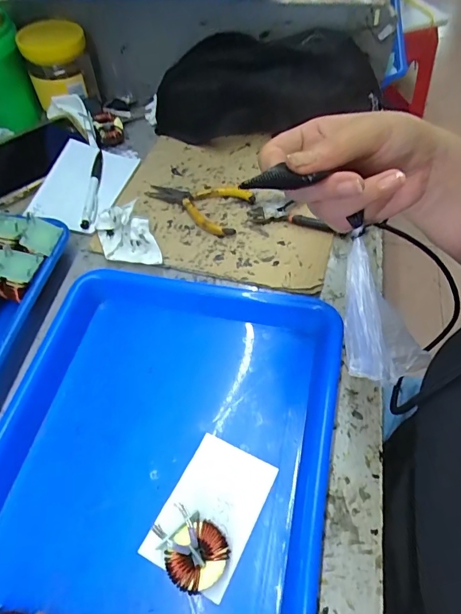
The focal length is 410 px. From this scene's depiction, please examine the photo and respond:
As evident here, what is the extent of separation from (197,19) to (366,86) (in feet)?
0.739

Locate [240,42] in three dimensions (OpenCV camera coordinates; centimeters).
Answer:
(1.1, -30.4, 47.7)

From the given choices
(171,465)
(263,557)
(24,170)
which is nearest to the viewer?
(263,557)

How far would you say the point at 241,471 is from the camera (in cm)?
30.5

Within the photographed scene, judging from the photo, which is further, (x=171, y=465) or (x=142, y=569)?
(x=171, y=465)

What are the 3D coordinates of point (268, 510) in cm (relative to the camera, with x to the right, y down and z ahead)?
(2.7, 14.6, 28.9)

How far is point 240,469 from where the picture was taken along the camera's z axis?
1.001 feet

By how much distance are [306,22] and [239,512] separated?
522 mm

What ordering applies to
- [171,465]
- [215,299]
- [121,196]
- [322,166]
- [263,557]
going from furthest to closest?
[121,196] → [215,299] → [171,465] → [263,557] → [322,166]

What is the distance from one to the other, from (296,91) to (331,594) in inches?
18.85

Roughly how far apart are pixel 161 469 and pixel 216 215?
0.895 ft

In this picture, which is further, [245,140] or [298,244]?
[245,140]

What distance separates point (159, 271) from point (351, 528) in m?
0.286

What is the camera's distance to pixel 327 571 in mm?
269

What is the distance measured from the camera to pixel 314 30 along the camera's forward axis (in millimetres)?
477

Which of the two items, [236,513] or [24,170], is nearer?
[236,513]

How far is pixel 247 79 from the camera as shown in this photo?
47.1 centimetres

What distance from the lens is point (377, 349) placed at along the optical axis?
9.85 inches

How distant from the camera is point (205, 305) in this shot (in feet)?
1.231

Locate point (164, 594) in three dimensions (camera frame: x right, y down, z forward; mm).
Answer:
(-44, 190, 265)

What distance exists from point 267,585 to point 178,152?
47.1 cm

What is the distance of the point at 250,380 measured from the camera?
0.351 meters

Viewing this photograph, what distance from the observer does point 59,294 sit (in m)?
0.415
